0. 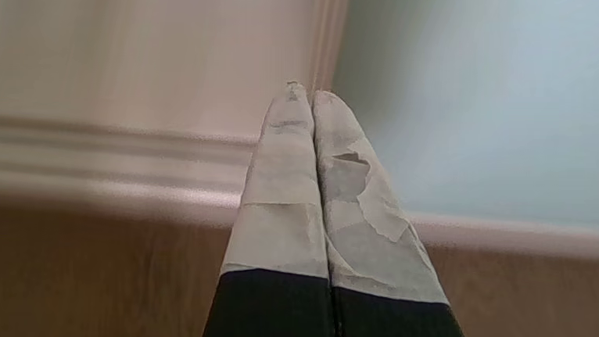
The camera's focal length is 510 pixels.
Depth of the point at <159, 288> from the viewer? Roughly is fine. The point at <159, 288> sits about 665 mm away.
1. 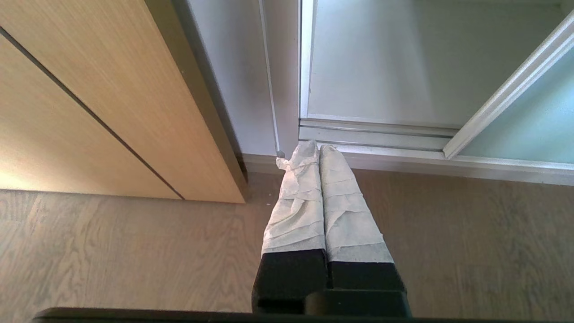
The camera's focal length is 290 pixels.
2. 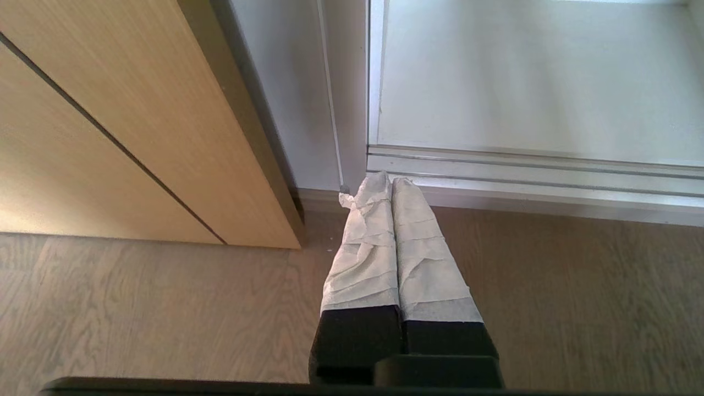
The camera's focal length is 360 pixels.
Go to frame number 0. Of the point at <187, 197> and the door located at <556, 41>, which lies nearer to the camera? The door located at <556, 41>.
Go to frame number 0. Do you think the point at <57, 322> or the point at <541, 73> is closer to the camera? It's the point at <541, 73>.
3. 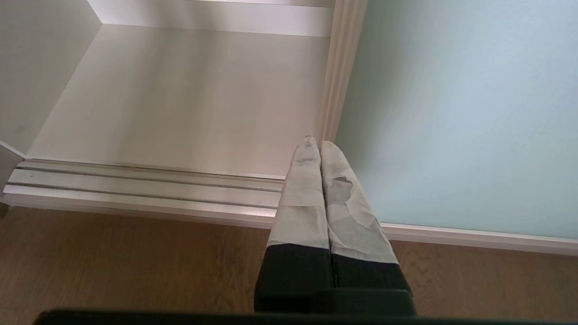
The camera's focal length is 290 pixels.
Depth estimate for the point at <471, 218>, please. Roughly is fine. Roughly 529 mm.
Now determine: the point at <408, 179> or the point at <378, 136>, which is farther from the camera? The point at <408, 179> is farther.
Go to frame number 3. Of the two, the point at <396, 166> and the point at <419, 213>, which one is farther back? The point at <419, 213> is further away.
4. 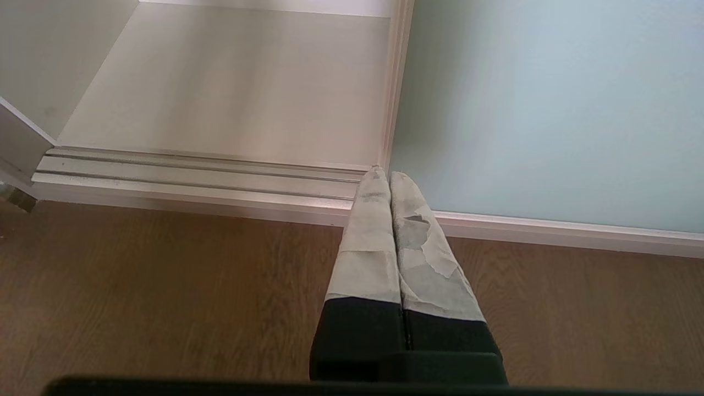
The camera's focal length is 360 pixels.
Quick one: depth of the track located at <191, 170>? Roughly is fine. Around 716 mm.
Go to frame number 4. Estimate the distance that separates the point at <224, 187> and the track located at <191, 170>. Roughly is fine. 81 mm
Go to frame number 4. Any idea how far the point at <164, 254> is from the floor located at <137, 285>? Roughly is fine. My estimate is 71 mm.
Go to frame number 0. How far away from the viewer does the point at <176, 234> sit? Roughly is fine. Roughly 693 mm.
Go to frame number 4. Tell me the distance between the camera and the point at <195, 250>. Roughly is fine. Approximately 715 mm.
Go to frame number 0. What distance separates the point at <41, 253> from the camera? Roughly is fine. Estimated at 666 mm.
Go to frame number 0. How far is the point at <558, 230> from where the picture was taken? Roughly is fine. Looks like 663 mm.
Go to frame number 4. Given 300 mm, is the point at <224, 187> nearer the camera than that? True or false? False
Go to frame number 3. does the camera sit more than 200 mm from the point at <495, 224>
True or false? True
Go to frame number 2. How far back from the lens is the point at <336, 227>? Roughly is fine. 732 mm, roughly.
